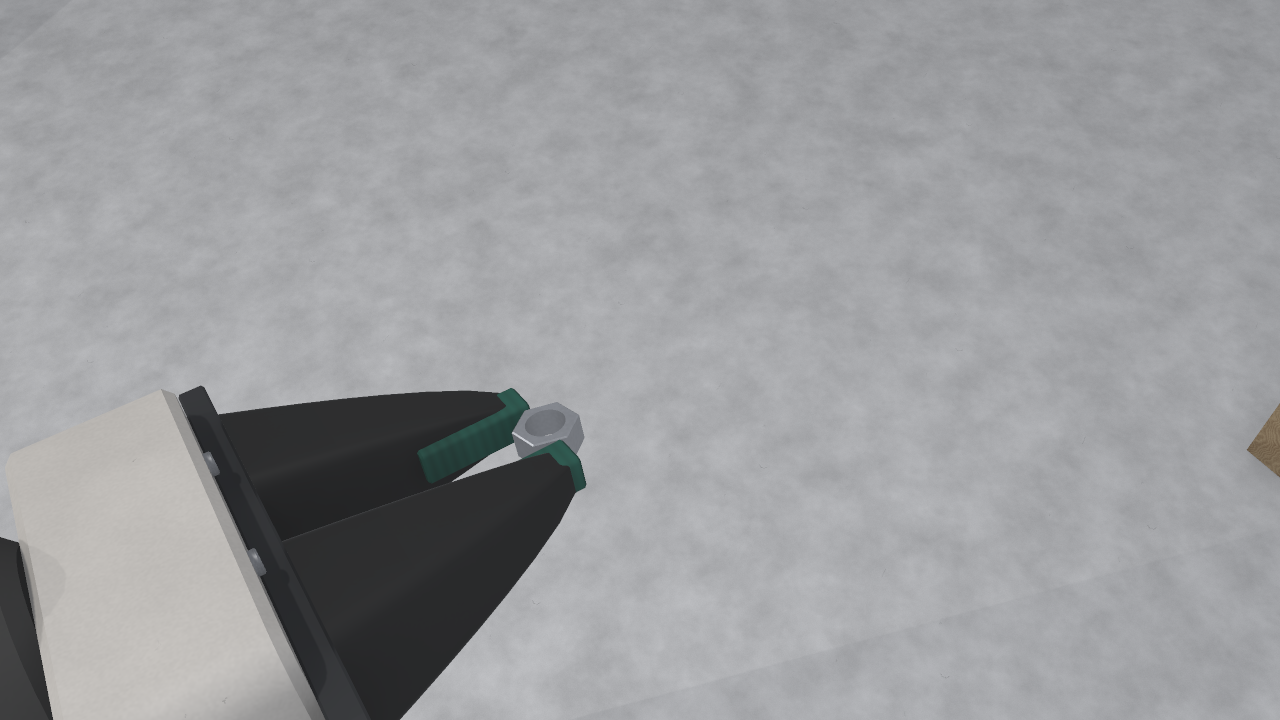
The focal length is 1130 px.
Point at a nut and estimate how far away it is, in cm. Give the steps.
Pixel: (546, 424)
Edges: (512, 432), (581, 426)
Size in the image = √((581 − 512)² + (432 − 426)²) = 69 px
Actual size ≈ 1.5 cm
Depth = focal length × actual size / size in the image = 1130 × 1.5 / 69 = 24.6 cm
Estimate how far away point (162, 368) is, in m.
1.512
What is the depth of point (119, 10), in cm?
202.3
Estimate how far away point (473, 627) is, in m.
0.212
